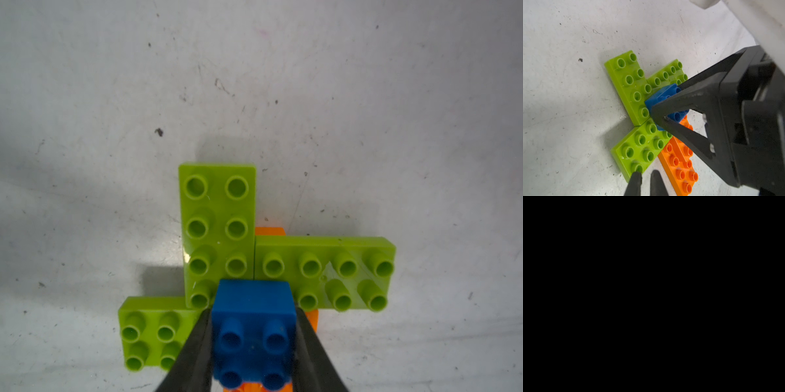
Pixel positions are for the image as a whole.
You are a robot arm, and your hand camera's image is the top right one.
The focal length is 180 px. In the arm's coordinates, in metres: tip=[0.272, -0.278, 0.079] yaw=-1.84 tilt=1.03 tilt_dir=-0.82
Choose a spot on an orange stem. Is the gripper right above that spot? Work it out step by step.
Orange stem: pixel (678, 170)
Where the gripper would land: (587, 168)
Error right in the image ≈ 0.096 m
Error up in the image ≈ -0.007 m
Image right, in the arm's axes = (cos(yaw), sin(yaw)) = (cos(-1.84), sin(-1.84)) = (-0.266, -0.964)
Image up, in the arm's axes = (-sin(yaw), cos(yaw)) = (0.964, -0.266)
Move = error right × image right + error up × image up = 0.096 × (-0.266, -0.964) + (-0.007) × (0.964, -0.266) = (-0.032, -0.091) m
New position = tip + move = (0.272, -0.278) + (-0.032, -0.091) = (0.240, -0.369) m
Distance to move = √((-0.032)² + (-0.091)²) = 0.096 m
Lined up (within 0.02 m)? 0.096 ≥ 0.02, so no
